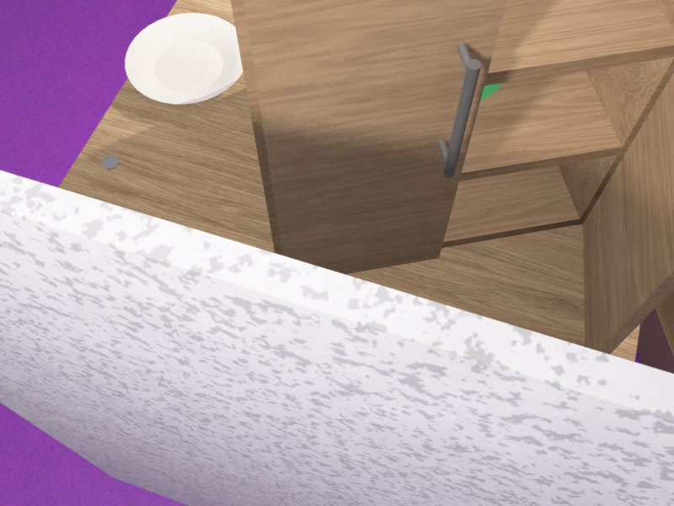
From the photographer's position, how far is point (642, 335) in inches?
61.70

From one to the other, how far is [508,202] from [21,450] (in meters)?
1.193

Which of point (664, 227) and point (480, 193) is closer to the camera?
point (664, 227)

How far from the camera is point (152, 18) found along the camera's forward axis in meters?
2.127

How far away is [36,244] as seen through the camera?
1.144ft

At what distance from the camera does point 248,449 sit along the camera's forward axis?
2.133 feet

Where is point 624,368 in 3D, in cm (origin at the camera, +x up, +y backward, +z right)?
(-4.8, -28.7, 11.9)

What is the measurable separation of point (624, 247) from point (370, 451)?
40.5 centimetres

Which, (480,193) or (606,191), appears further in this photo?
(480,193)

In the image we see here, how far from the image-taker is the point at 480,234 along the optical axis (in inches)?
35.28

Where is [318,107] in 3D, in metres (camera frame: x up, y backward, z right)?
(0.124, -0.594, -0.016)

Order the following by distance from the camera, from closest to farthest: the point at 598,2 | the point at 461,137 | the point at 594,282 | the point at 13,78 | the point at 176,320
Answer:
the point at 176,320 → the point at 461,137 → the point at 598,2 → the point at 594,282 → the point at 13,78

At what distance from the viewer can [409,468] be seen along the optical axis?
0.498m

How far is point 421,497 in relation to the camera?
0.574 metres

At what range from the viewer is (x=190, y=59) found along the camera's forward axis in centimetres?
105.9

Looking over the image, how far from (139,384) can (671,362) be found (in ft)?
4.098

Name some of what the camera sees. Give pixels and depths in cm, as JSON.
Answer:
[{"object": "plate", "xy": [184, 58], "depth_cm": 105.9}, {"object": "coin", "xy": [110, 162], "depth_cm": 97.0}]

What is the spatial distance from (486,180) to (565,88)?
0.169m
